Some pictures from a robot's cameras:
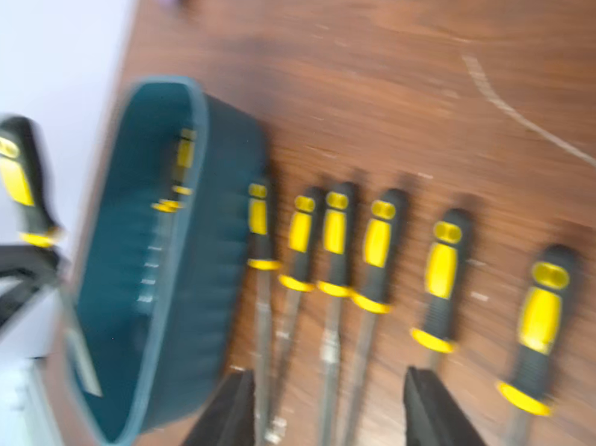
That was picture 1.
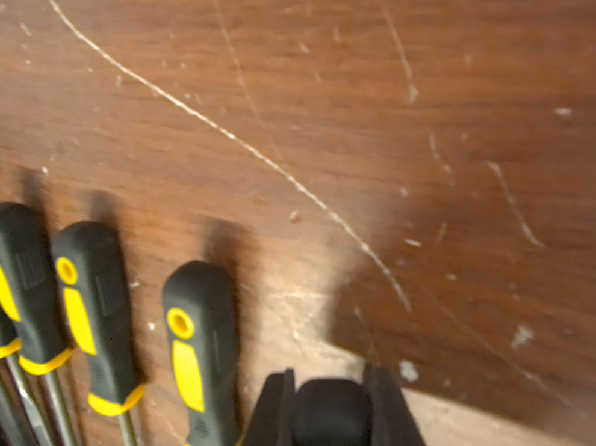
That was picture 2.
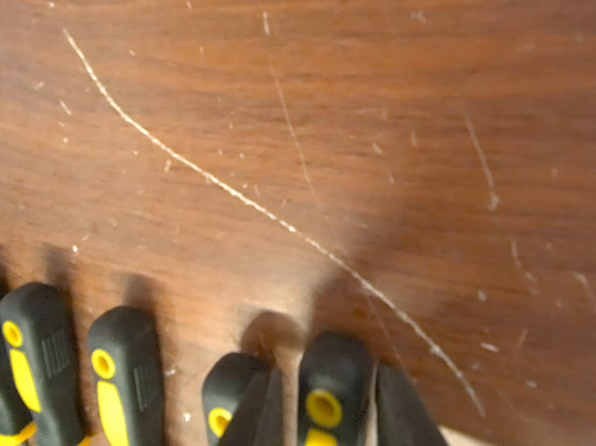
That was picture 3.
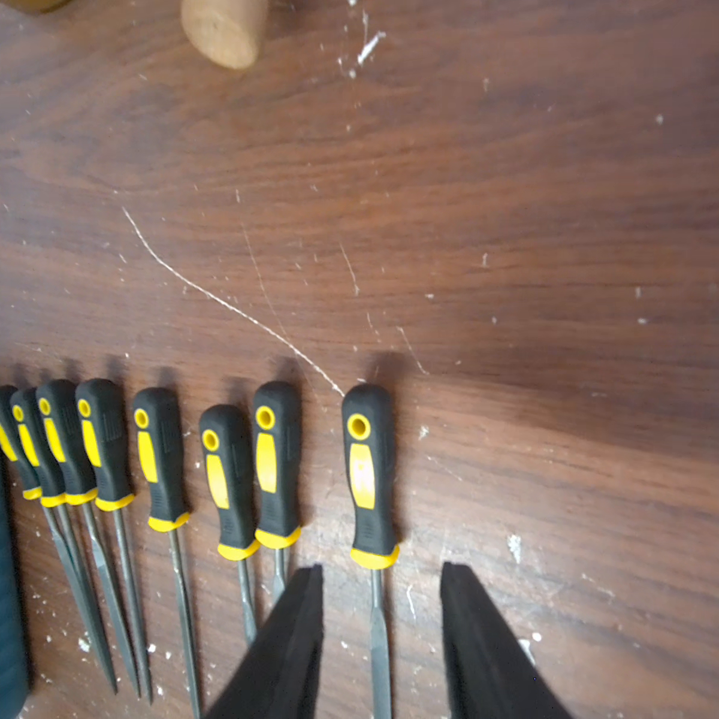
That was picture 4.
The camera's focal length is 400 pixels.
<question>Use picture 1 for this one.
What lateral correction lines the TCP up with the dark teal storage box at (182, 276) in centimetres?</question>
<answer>left by 8.9 centimetres</answer>
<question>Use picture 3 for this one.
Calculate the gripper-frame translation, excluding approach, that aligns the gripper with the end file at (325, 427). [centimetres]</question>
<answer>left by 0.1 centimetres, down by 0.1 centimetres</answer>
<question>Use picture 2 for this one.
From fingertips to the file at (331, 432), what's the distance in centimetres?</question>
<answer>2.3 centimetres</answer>
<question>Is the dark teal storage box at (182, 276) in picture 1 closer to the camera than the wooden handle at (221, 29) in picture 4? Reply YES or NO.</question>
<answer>NO</answer>
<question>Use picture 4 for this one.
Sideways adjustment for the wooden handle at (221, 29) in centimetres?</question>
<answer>left by 4.6 centimetres</answer>
